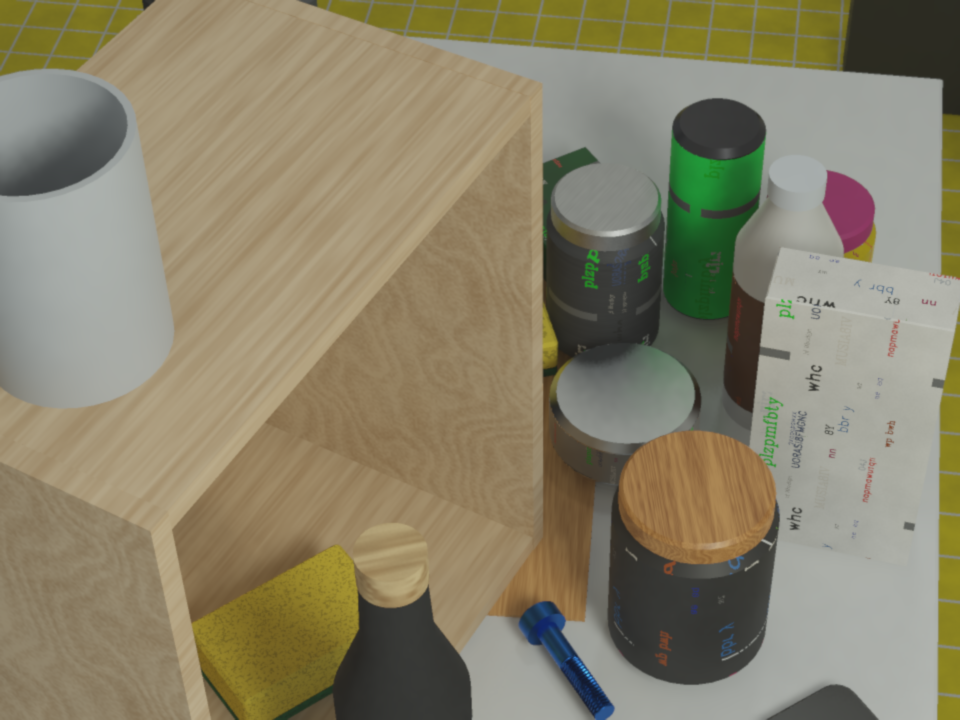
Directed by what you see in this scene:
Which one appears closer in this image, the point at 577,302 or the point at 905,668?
the point at 905,668

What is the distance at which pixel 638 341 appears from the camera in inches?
46.89

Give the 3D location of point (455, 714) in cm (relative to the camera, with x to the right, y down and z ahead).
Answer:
(-1.0, 15.1, 86.9)

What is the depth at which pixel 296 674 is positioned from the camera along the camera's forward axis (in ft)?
3.294

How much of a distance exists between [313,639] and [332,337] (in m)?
0.268

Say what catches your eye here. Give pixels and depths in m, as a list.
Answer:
- can (618, 406): 1.133 m
- sponge (281, 639): 1.018 m

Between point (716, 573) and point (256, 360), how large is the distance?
0.299m

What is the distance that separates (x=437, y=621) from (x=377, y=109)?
30.5 cm

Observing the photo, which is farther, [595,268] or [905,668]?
[595,268]

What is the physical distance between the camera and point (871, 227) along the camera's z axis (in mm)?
1152

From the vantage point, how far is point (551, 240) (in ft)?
3.785

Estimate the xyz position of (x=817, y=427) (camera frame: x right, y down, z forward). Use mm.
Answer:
(172, 34, 1040)

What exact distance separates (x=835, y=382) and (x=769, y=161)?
347 mm

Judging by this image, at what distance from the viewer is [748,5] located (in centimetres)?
272.6

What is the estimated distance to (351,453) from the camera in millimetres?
1138

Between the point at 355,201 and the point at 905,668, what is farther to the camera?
the point at 905,668

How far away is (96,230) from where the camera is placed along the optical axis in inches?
27.91

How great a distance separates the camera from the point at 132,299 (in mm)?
742
